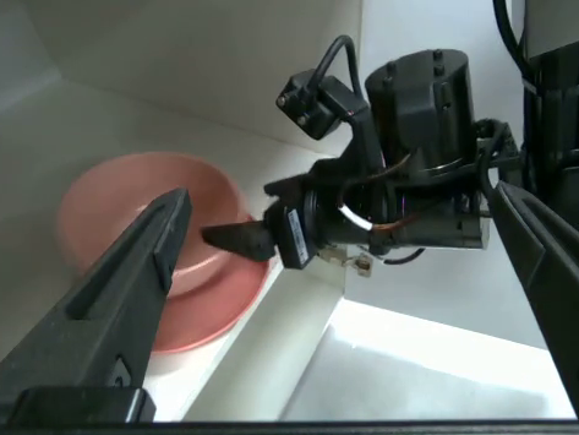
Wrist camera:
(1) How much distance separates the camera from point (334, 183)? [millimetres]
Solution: 307
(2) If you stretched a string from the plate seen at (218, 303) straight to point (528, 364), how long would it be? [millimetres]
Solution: 660
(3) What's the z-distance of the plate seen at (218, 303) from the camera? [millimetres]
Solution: 358
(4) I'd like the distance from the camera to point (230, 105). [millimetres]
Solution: 553
